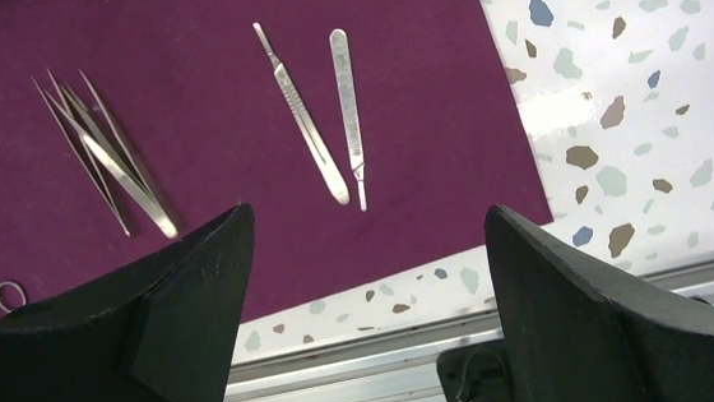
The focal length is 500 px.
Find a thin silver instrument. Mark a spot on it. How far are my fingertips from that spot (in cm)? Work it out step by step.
Where the fingertips would meet: at (368, 219), depth ≈ 14.9 cm
Thin silver instrument: at (333, 179), depth ≈ 35.1 cm
Ahead = object depth − fingertip depth = 35.1 − 14.9 = 20.2 cm
Right of the fingertips ≈ -2.6 cm
Down from the fingertips ≈ -0.3 cm
Distance = √(ahead² + right² + down²) = √(20.2² + (-2.6)² + (-0.3)²) = 20.4 cm
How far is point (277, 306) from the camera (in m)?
0.384
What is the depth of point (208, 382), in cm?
10.9
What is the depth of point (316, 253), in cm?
36.8
